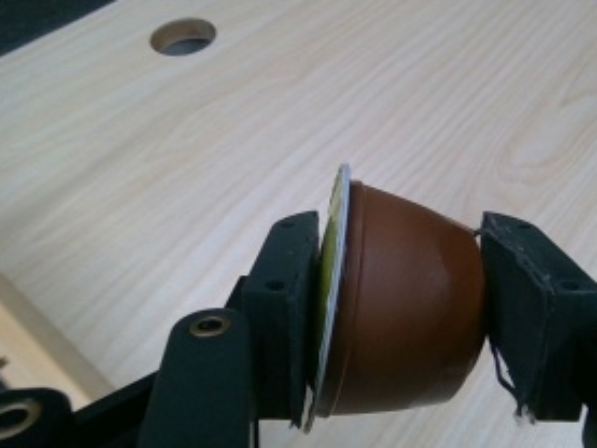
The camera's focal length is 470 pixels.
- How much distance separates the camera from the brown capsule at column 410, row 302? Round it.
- Approximately 8 cm.
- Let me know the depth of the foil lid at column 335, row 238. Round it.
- Approximately 9 cm.
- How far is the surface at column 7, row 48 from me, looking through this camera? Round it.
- Approximately 155 cm.
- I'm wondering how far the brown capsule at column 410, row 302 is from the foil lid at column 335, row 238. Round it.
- Approximately 2 cm.
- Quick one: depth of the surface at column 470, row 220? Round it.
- Approximately 24 cm.
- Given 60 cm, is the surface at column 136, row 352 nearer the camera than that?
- Yep.
